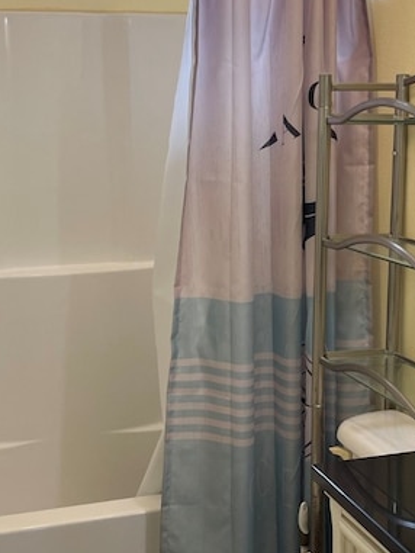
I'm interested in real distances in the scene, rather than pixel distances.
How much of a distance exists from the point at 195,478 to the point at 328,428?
374 millimetres

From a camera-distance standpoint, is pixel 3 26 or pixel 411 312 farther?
pixel 3 26

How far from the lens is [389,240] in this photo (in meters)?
1.86

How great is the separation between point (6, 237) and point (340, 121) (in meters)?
1.42

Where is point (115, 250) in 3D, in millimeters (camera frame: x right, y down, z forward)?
(-320, -92, 3121)

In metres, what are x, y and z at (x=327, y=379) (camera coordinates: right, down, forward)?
(0.31, 0.27, 2.36)

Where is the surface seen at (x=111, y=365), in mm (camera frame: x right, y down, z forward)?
(-331, 303, 3098)

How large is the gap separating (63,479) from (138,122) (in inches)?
49.0

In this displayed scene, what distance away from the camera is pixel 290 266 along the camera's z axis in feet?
7.62

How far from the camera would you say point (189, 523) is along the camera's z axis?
2366mm

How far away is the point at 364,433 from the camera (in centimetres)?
198

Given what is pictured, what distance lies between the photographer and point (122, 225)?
312 cm

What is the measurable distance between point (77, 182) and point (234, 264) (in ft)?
3.23

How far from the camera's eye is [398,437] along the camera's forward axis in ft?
6.35

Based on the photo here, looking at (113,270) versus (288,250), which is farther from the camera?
(113,270)

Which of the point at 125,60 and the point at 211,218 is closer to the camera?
the point at 211,218

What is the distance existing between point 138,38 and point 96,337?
1022 millimetres

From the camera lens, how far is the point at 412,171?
2.14 meters

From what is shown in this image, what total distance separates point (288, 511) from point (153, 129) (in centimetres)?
138

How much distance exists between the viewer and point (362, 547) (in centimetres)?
134

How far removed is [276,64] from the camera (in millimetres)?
2272
